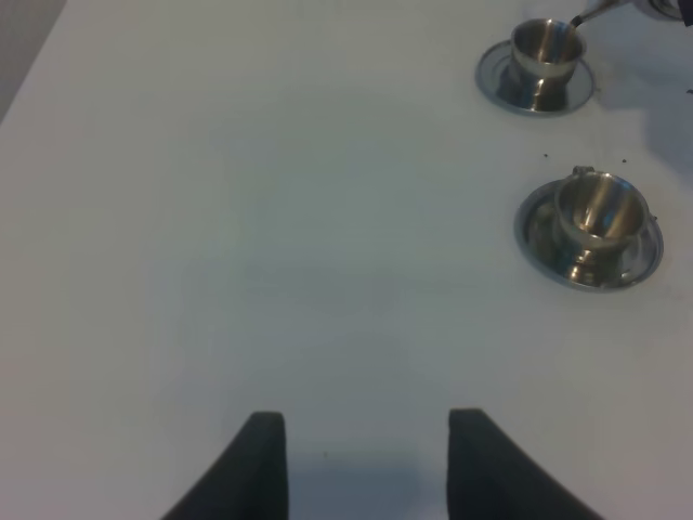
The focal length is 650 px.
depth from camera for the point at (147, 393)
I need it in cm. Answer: roughly 31.4 centimetres
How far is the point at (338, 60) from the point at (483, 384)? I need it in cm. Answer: roughly 25.6 centimetres
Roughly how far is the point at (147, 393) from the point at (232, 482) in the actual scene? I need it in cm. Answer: roughly 23.9 centimetres
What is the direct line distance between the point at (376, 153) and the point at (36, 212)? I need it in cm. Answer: roughly 20.1 centimetres
